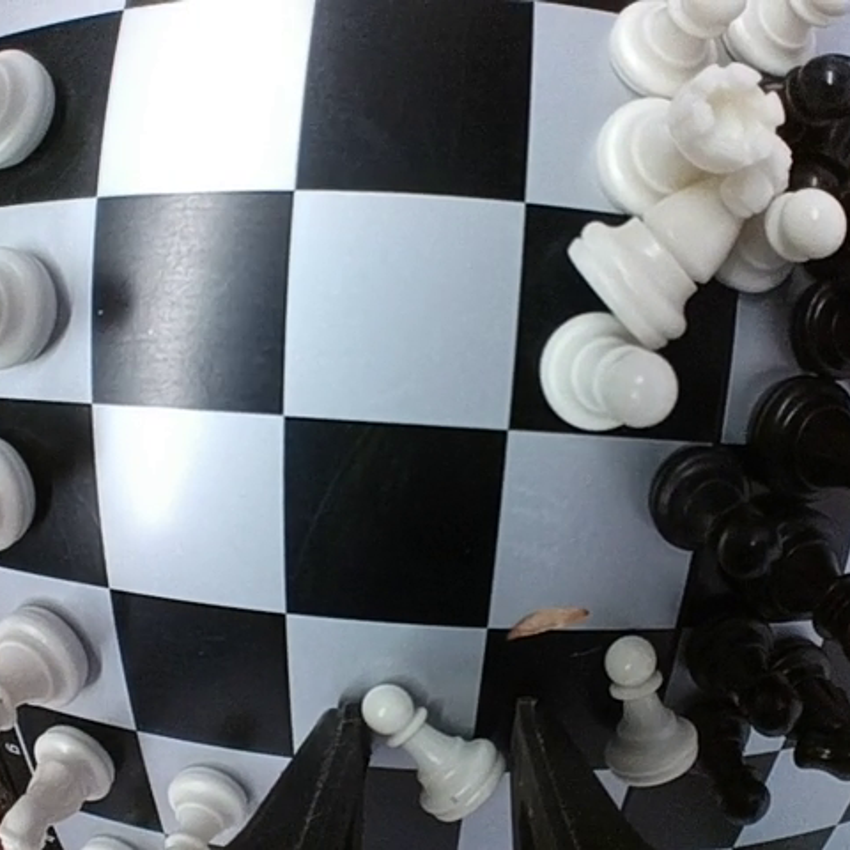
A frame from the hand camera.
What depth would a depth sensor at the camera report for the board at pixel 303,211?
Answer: about 7.8 centimeters
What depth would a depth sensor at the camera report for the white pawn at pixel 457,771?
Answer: about 8.3 centimeters
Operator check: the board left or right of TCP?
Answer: left
